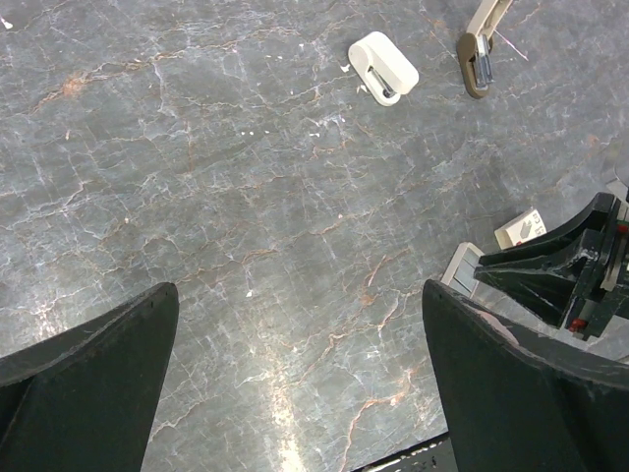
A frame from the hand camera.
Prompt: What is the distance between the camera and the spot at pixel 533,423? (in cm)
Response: 7.8

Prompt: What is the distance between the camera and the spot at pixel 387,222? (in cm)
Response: 39.5

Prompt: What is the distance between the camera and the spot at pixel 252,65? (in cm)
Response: 36.0

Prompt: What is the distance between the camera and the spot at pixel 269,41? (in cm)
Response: 36.9

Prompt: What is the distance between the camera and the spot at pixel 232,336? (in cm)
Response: 32.3

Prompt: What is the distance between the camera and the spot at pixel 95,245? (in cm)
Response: 29.2

